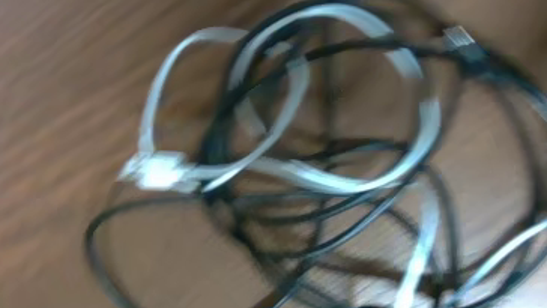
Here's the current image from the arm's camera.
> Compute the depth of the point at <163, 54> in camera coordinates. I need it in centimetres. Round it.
The camera is 30cm from the point at <163, 54>.
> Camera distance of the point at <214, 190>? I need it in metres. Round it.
That's 0.29m.
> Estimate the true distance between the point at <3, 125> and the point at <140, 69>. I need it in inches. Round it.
My estimate is 4in.
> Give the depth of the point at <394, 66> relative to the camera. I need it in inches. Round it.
The point at <394, 66> sits about 11in away.
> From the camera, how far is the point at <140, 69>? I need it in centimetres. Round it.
About 30cm.
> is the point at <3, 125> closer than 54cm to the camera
Yep
